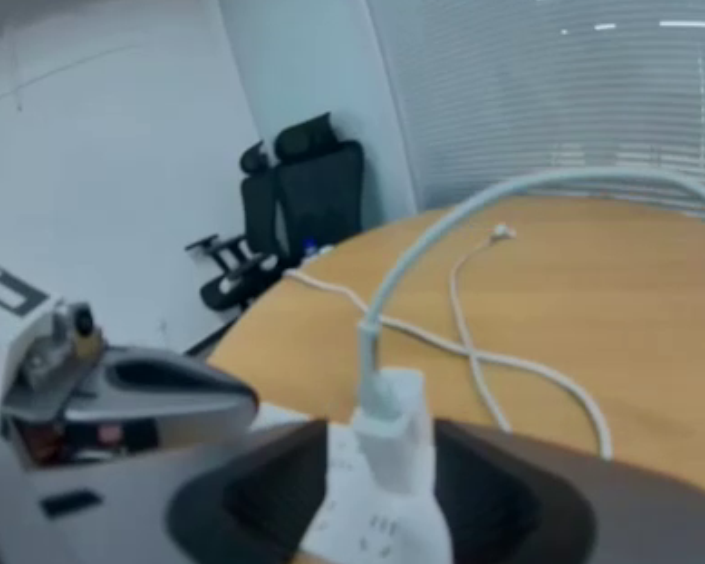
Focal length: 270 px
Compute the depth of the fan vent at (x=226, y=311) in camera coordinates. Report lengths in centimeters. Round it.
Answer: can't see any fan vent
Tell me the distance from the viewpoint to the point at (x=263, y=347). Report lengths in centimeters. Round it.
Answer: 37
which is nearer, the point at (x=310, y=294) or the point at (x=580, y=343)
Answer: point at (x=580, y=343)
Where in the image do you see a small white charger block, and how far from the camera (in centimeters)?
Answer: (x=388, y=427), 12cm
